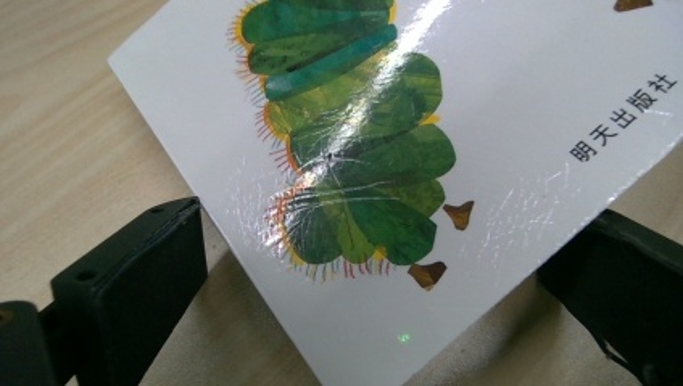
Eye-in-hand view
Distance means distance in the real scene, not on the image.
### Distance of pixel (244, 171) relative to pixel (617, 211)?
0.111 meters

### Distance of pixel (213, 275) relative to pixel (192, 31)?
0.069 meters

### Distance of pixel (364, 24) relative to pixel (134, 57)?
0.067 meters

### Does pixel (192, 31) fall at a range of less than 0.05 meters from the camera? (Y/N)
N

